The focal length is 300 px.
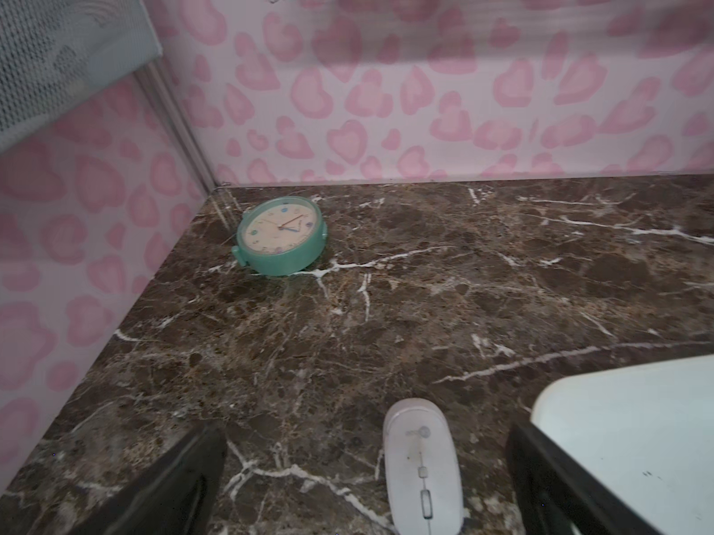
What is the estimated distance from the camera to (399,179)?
531 millimetres

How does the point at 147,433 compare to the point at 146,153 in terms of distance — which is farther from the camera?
the point at 146,153

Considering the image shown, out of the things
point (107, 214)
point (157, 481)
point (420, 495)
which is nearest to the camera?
point (157, 481)

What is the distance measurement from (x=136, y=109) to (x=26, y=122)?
245 millimetres

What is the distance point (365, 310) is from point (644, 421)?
10.78 inches

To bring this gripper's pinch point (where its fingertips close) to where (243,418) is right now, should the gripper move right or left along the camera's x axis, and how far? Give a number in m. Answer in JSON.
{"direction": "left", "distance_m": 0.116}

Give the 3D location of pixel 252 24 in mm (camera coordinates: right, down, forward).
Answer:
(-141, -310, 411)

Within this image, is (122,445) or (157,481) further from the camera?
(122,445)

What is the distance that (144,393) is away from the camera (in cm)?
33.6

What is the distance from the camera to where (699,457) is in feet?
0.755

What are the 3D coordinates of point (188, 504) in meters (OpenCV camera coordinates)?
(-0.043, 0.057, 0.079)

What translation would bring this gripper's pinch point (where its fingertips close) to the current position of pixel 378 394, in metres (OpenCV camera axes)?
(0.019, 0.069, 0.205)

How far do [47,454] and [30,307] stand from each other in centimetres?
15.4

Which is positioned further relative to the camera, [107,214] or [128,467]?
[107,214]

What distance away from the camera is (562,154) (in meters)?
0.470

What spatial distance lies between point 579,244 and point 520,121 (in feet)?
0.644

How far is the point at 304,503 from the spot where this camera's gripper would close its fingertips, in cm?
21.3

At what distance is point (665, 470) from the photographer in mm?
228

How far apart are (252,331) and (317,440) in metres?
0.146

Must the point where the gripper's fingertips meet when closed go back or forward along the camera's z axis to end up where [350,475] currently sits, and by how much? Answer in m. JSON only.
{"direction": "forward", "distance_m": 0.165}

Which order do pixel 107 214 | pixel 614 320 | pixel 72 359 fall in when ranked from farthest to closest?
pixel 107 214, pixel 72 359, pixel 614 320

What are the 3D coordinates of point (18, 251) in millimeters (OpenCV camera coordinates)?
(-375, -17, 343)

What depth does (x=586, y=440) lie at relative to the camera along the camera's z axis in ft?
0.806

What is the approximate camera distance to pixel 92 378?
14.04 inches

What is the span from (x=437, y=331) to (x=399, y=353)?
49 millimetres

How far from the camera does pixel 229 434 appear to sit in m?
0.296

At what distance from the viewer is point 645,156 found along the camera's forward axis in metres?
0.454
